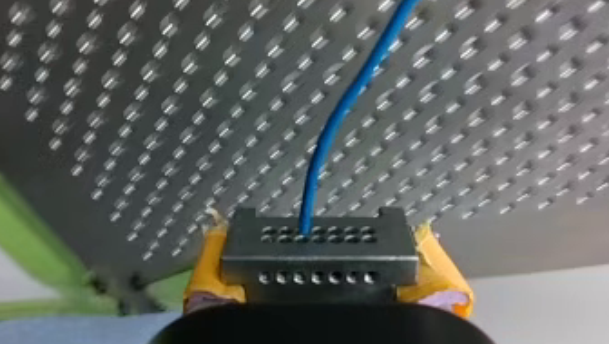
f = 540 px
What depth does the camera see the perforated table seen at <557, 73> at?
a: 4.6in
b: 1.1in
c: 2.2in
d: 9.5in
d
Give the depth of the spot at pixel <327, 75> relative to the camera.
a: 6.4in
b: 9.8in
b
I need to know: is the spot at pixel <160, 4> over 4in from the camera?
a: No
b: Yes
b
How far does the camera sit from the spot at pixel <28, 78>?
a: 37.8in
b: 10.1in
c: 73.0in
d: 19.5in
b
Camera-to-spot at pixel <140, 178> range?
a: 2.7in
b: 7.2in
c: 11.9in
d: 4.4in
c
